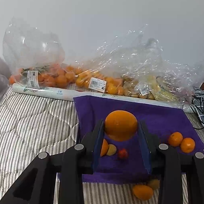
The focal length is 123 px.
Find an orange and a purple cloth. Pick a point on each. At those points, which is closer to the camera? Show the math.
Orange: at (121, 125), depth: about 11.1 cm
Purple cloth: at (162, 115), depth: about 37.7 cm
Compare the depths: 11.1 < 37.7
Closer to the camera: orange
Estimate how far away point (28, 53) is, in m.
0.226
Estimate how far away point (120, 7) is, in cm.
34.1
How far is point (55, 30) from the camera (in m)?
0.339
